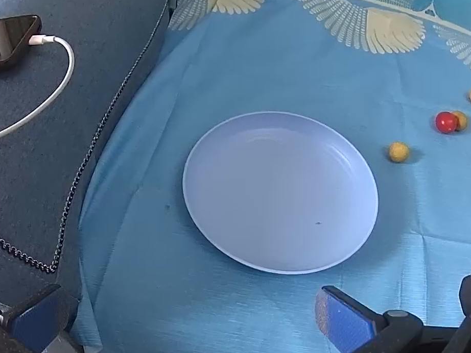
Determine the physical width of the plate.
7.7 inches
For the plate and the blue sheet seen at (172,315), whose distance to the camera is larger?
the plate
